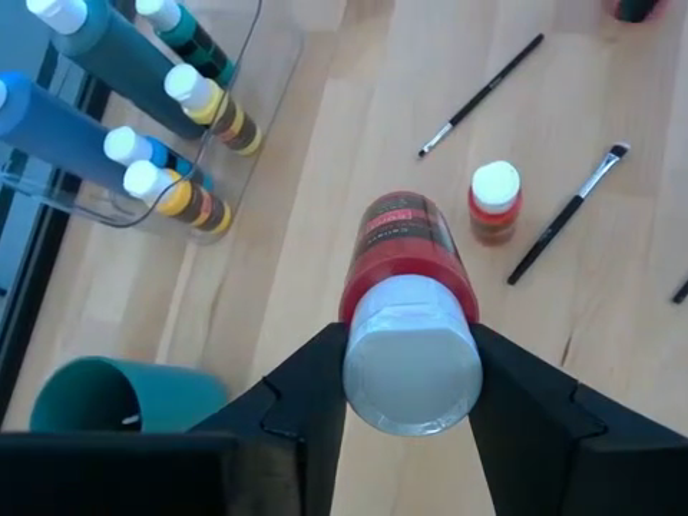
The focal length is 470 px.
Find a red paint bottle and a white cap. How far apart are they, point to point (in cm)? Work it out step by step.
Red paint bottle: at (407, 303), depth ≈ 9.1 cm
White cap: at (410, 363), depth ≈ 8.7 cm
Difference in the image plane ≈ 1.1 cm
Depth difference = 9.1 - 8.7 = 0.4 cm
Total distance = sqrt(difference in the image plane^2 + depth difference^2) = sqrt(1.1^2 + 0.4^2) = 1.2 cm
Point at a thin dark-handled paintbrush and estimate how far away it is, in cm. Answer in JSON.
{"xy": [618, 151], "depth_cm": 34.5}
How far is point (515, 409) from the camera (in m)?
0.07
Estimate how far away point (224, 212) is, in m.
0.41
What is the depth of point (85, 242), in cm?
45.7
